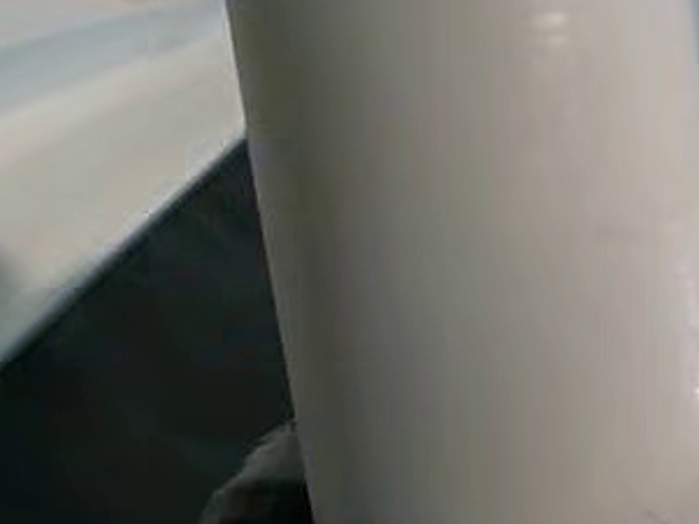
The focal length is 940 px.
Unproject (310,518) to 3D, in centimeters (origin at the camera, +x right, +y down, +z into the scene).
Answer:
(-0.3, 2.0, 7.3)

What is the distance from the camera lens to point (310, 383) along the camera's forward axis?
70 millimetres

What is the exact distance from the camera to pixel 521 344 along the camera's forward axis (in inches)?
2.44

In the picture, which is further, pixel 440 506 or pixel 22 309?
pixel 22 309

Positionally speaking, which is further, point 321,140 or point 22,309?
point 22,309

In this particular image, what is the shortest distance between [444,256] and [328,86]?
0.014 m

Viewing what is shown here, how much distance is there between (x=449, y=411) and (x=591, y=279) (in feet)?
0.043

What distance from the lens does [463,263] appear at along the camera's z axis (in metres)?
0.063

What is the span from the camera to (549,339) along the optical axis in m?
0.062

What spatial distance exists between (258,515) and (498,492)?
0.021m

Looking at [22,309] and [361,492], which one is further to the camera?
[22,309]

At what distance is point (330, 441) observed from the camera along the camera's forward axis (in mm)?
68

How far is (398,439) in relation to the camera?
6.4cm

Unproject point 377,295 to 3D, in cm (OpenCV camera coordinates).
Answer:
(0.2, 0.2, 6.5)

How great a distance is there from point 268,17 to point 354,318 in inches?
0.88

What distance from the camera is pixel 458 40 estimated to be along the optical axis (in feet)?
0.206

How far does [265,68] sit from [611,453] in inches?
1.44

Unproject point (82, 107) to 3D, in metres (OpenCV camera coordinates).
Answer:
(-0.079, -0.046, 0.296)

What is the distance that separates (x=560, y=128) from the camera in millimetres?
63

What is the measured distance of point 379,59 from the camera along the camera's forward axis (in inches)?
2.52
